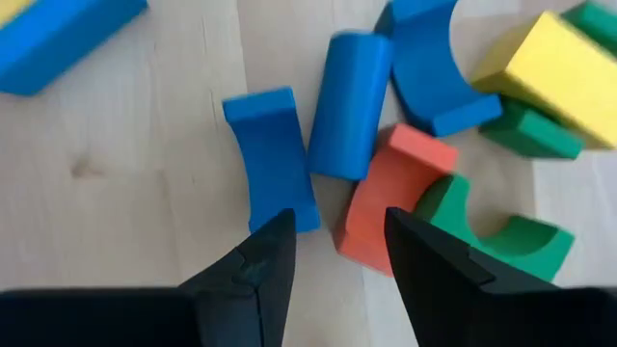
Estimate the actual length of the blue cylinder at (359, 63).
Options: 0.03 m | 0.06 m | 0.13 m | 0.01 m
0.06 m
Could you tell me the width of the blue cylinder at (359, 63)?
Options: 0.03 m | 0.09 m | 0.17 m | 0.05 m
0.03 m
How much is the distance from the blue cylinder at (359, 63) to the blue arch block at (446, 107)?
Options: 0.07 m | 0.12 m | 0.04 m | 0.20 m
0.04 m
